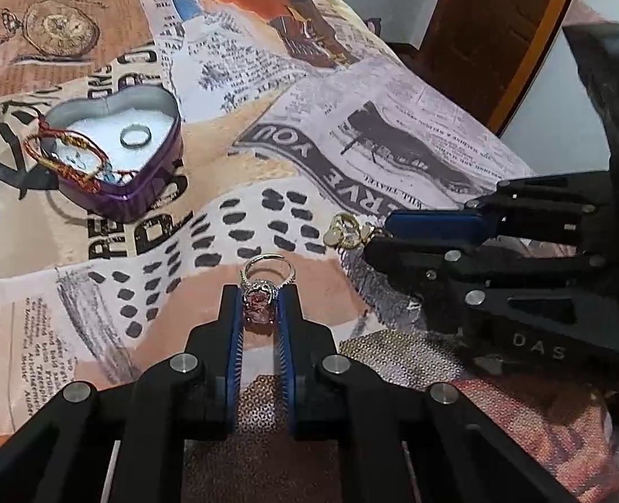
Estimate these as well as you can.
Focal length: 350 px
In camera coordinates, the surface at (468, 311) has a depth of 11.1 centimeters.
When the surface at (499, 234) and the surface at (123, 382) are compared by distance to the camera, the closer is the surface at (123, 382).
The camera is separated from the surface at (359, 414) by 6.8 centimeters.
